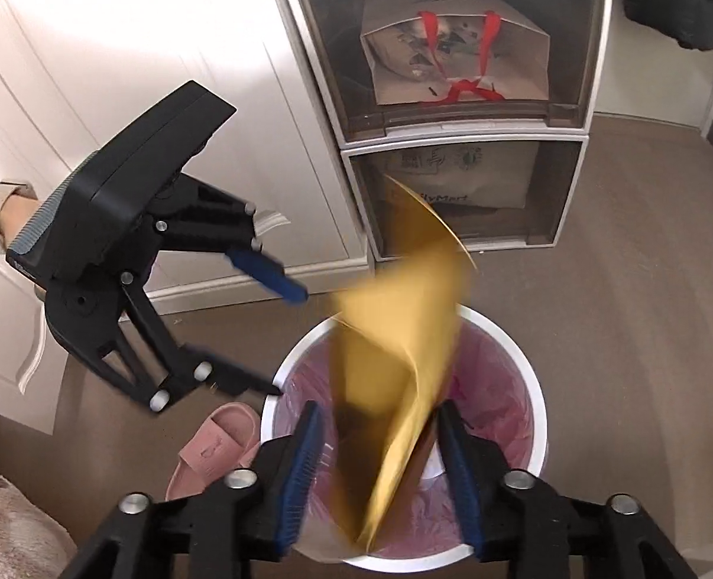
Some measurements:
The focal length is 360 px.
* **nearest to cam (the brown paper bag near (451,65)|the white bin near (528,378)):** The white bin.
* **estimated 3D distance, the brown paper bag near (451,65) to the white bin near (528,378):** 17.4 inches.
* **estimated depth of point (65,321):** 4.9 inches.
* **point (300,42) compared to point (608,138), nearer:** Point (300,42).
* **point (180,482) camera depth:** 21.4 inches.
